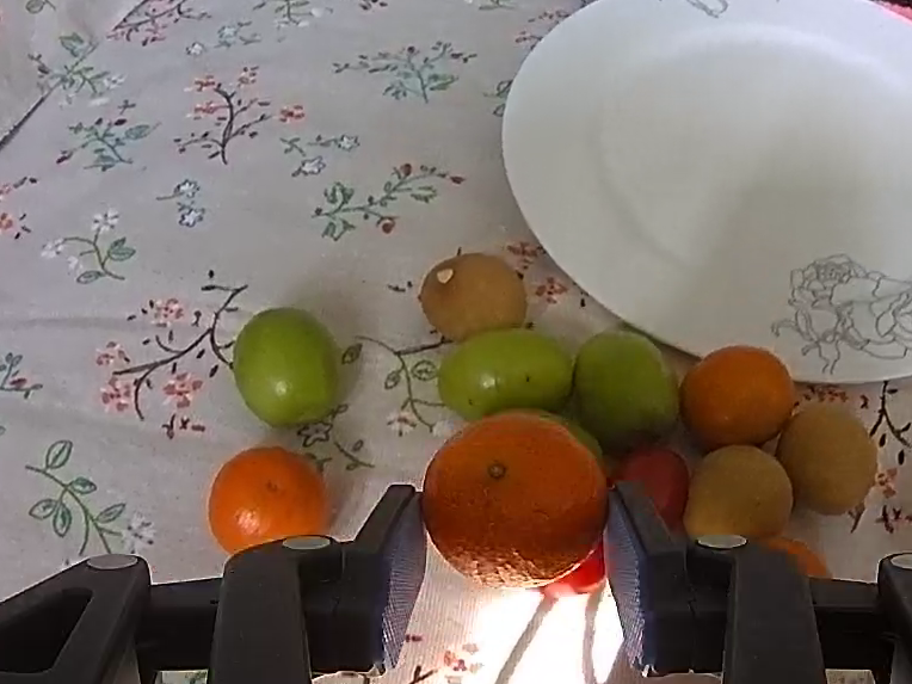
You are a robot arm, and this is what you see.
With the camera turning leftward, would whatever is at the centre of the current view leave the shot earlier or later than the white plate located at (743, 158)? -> later
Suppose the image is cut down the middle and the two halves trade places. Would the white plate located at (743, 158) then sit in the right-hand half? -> no
